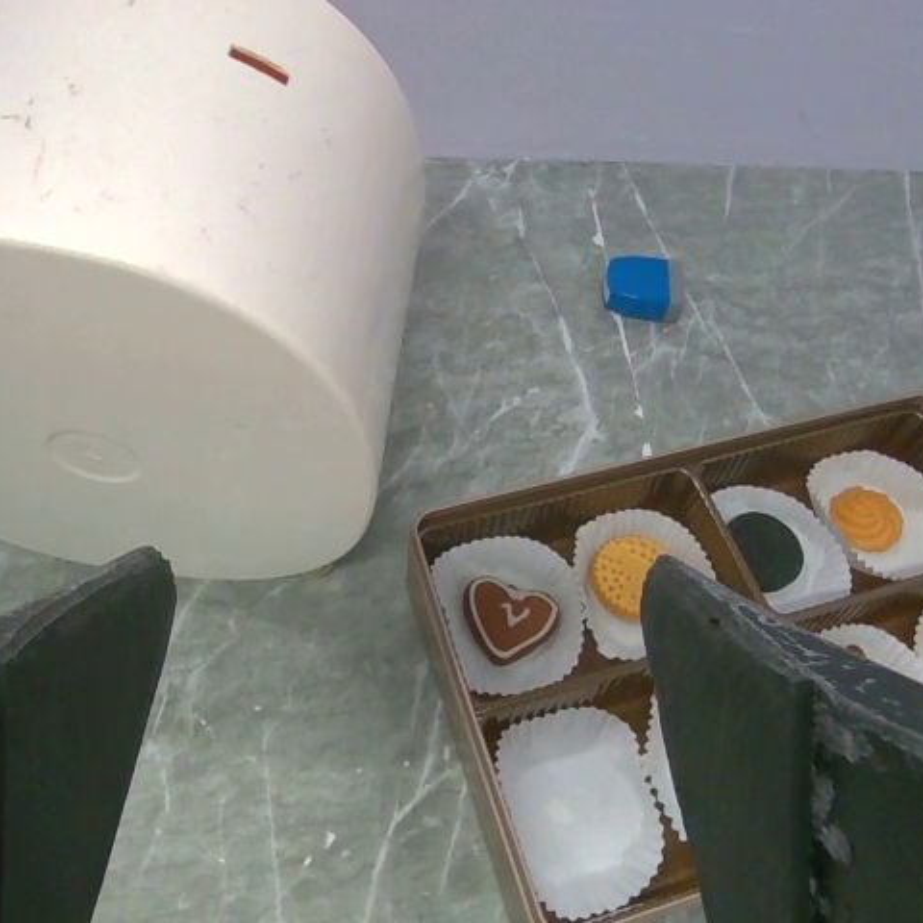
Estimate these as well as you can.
Query: From the wrist camera view, how far is the heart at [510, 614] from the fingertips?
A) 73.8 centimeters
B) 29.3 centimeters
C) 117.0 centimeters
D) 46.5 centimeters
Result: B
Query: From the wrist camera view, how far is the ridged orange round at [868, 518] from the fingertips?
A) 22.0 centimeters
B) 41.8 centimeters
Result: B
Query: From the wrist camera view, how far is the black round at [772, 548] from the fingertips?
A) 8.9 centimeters
B) 18.1 centimeters
C) 4.3 centimeters
D) 37.2 centimeters
Result: D
Query: From the wrist camera view, how far is the brown box at [906, 427] from the fingertips?
A) 86.7 centimeters
B) 44.0 centimeters
Result: B
